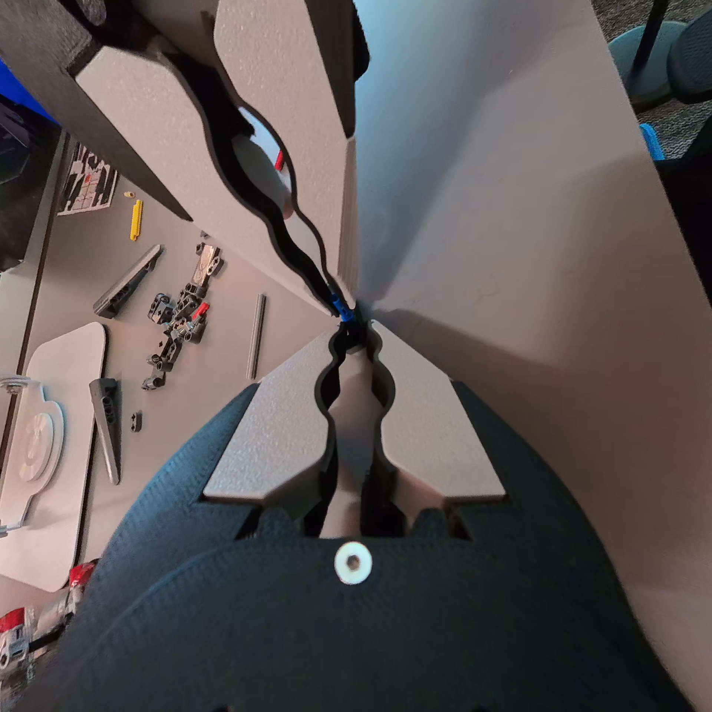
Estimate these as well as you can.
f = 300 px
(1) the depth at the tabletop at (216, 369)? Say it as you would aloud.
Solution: twenty centimetres
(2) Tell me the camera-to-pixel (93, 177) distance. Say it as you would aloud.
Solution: thirty-seven centimetres
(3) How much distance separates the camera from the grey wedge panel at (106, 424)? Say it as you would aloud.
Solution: twenty-four centimetres
